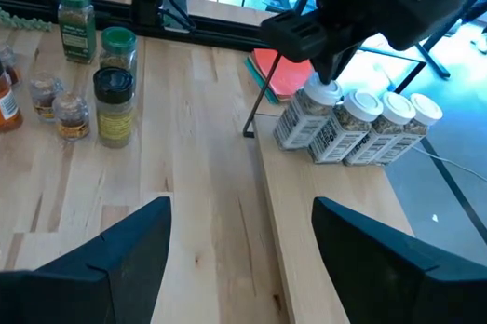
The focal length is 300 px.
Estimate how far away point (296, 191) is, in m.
0.387
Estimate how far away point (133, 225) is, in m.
0.080
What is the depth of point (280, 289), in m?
0.353
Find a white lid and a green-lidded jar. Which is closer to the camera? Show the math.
White lid: at (363, 105), depth ~ 34.5 cm
Green-lidded jar: at (75, 7), depth ~ 42.3 cm
Compare the depths: 34.5 < 42.3
Answer: white lid
